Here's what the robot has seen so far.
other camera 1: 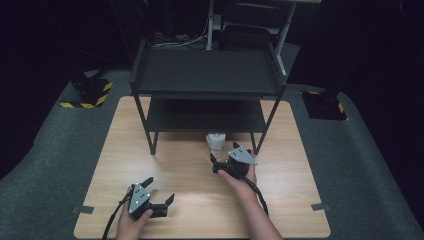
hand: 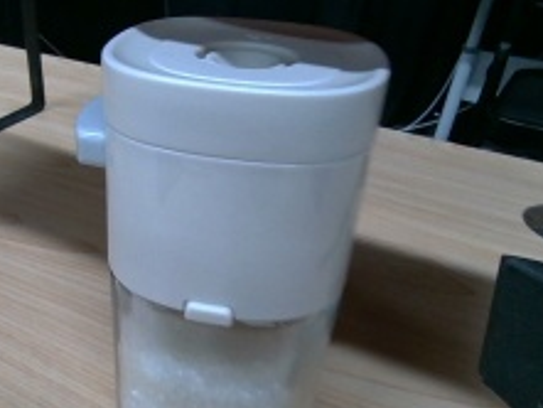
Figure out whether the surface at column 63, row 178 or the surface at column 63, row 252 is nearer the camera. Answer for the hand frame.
the surface at column 63, row 252
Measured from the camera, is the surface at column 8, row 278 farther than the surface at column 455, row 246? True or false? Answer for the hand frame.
false
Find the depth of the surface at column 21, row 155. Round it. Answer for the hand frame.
about 11 inches
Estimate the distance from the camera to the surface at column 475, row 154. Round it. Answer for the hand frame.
about 13 inches
